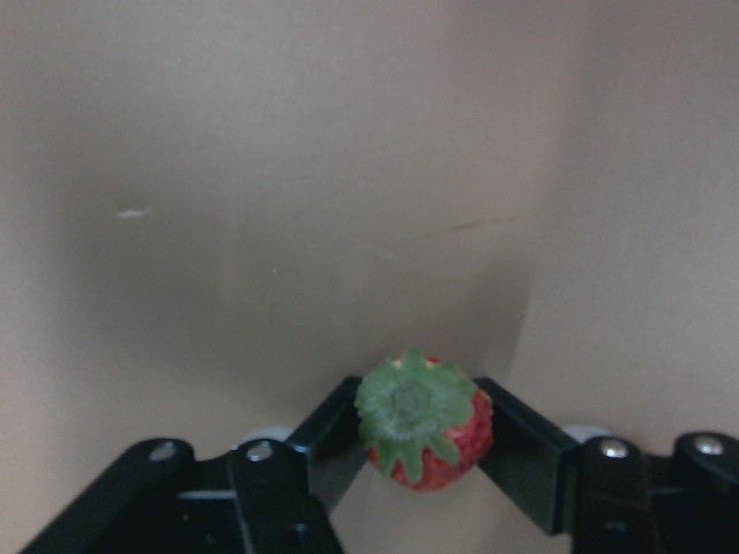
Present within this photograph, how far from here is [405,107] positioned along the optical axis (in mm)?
117

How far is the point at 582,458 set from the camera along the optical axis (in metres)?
0.111

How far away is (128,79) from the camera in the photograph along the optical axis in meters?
0.116

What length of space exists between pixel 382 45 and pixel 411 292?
0.057m

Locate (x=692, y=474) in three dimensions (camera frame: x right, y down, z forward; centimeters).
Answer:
(6.0, 3.8, 10.3)

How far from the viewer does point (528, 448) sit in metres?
0.116

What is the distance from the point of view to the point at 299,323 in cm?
13.7

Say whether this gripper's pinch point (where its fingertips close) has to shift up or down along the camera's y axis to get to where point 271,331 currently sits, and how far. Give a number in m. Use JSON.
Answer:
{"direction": "up", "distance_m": 0.024}

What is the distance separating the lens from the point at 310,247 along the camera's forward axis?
0.424 feet

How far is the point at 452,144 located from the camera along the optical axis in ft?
0.392

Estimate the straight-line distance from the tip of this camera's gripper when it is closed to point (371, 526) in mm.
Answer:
40

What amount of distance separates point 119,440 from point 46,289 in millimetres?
48

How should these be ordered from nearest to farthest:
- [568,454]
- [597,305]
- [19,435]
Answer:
[568,454]
[597,305]
[19,435]

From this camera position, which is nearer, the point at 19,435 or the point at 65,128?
the point at 65,128

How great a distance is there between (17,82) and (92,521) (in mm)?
93

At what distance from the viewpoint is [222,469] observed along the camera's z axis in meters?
0.107

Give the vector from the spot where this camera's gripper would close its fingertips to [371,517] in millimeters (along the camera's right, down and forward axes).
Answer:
(-14, 34, 2)

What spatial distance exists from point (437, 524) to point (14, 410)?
125mm

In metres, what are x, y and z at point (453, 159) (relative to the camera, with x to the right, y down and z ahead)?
(0.017, -0.026, 0.121)

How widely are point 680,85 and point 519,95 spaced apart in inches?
1.34

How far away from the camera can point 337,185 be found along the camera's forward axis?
0.123m

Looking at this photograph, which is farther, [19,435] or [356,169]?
[19,435]

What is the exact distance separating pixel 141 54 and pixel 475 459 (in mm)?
113

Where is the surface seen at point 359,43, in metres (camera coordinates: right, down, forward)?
(-0.004, -0.048, 0.112)

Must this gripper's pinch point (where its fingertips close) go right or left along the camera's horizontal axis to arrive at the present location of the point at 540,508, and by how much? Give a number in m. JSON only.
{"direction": "right", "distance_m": 0.023}

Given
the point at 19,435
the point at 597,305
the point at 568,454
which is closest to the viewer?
the point at 568,454
